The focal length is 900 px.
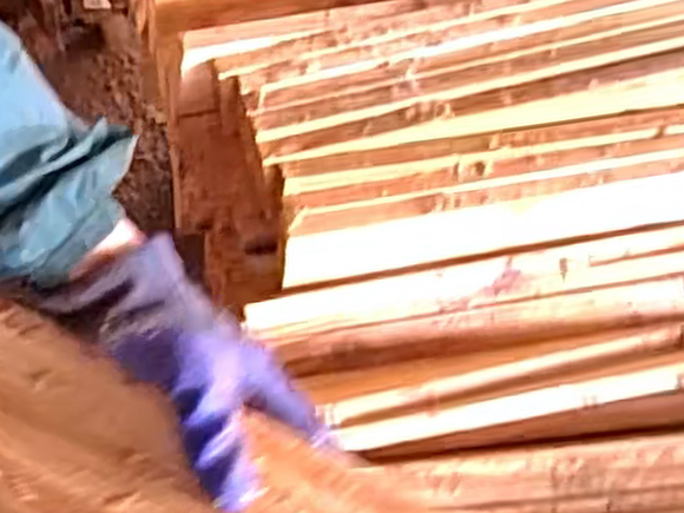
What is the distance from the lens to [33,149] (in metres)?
0.388

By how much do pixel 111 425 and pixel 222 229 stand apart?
1.375ft

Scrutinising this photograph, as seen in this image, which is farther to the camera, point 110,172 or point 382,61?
point 382,61

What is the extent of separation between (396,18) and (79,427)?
0.458m

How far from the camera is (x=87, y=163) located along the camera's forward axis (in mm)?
398

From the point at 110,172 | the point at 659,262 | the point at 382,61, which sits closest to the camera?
the point at 110,172

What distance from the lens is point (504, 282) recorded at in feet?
2.554

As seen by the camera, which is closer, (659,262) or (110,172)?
(110,172)

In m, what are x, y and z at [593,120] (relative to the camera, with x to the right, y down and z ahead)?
(0.194, -0.105, 0.777)

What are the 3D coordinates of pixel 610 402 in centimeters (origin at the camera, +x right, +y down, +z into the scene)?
(20.8, 11.8, 75.4)

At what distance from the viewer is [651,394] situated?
0.767 metres

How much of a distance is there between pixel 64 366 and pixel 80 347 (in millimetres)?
13

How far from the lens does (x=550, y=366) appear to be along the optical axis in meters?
0.761

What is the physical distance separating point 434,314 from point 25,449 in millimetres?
422

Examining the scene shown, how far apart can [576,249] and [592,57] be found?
152mm

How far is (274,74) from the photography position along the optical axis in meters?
0.706

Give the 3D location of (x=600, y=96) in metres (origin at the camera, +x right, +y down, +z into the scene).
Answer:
(0.196, -0.122, 0.766)

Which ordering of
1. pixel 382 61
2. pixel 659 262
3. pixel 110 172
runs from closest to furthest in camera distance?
pixel 110 172 < pixel 382 61 < pixel 659 262

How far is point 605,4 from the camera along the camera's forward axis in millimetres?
783

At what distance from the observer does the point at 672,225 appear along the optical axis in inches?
32.51

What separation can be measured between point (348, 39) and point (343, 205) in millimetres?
135

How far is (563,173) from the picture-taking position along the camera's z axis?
0.755 metres
